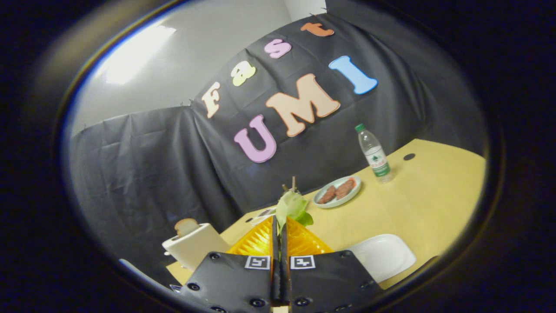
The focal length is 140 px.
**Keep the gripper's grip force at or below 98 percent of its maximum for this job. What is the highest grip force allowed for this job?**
98 percent of maximum

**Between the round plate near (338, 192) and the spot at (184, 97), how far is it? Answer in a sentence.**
Measured point to point, the spot at (184, 97) and the round plate near (338, 192) are 178.6cm apart.

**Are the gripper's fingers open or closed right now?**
The gripper looks closed, with its fingers together.

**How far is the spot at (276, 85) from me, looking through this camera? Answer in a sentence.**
The spot at (276, 85) sits 82.2cm from the camera.

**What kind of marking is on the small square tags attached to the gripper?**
black-and-white blocky code pattern

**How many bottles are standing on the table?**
one

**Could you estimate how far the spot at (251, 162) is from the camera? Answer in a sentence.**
Looking through the camera, the spot at (251, 162) is about 103.9cm away.

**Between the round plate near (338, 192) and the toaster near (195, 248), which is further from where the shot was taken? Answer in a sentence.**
Looking at the toaster near (195, 248) and the round plate near (338, 192), the one further back is the round plate.

